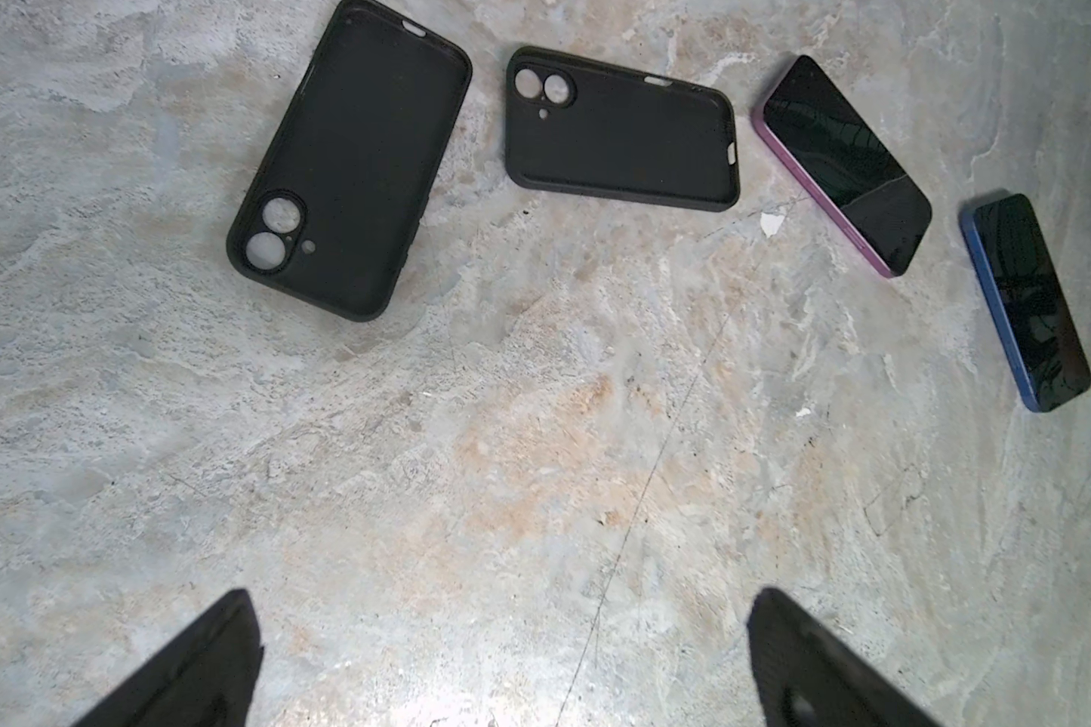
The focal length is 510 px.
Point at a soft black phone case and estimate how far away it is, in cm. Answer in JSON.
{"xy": [352, 160], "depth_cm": 25.2}
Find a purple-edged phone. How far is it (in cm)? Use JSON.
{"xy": [809, 125], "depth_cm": 33.7}
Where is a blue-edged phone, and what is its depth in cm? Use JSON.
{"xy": [1001, 232], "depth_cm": 37.5}
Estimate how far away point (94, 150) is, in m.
0.222
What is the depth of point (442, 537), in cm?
23.7
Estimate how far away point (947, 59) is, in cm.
40.8
